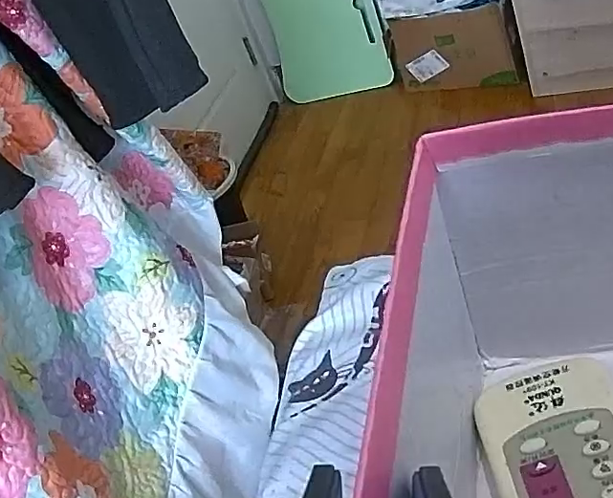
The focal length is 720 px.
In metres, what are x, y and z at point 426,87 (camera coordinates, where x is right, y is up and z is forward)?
(0.361, 0.498, 2.120)

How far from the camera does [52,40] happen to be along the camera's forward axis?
0.84 metres

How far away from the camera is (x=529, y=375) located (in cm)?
24.8

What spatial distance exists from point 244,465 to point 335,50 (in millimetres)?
1551

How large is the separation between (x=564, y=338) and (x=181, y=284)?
0.83 metres

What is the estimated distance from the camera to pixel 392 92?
87.04 inches

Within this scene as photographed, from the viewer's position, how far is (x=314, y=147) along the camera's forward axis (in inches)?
82.36

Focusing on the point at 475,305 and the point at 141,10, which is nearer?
the point at 475,305

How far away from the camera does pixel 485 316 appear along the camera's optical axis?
0.865 feet

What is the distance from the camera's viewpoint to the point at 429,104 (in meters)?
2.08

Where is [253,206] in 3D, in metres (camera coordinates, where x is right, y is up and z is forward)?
(-0.143, 0.115, 1.931)

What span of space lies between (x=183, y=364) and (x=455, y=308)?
82.4 centimetres

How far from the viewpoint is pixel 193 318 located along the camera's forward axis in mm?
1041

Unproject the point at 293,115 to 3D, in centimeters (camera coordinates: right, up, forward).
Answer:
(-4.7, 44.2, 232.5)

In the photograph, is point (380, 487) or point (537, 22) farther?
point (537, 22)

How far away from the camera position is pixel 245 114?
84.92 inches

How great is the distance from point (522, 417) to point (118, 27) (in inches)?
27.31

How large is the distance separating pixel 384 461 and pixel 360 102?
2156 millimetres

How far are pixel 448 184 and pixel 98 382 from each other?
78.7 cm

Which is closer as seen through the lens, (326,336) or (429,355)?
(429,355)

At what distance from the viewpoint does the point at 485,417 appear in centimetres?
24.0

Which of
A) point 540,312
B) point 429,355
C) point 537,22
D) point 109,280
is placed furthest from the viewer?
point 537,22

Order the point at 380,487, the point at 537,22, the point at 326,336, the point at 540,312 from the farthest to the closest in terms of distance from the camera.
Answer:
1. the point at 537,22
2. the point at 326,336
3. the point at 540,312
4. the point at 380,487
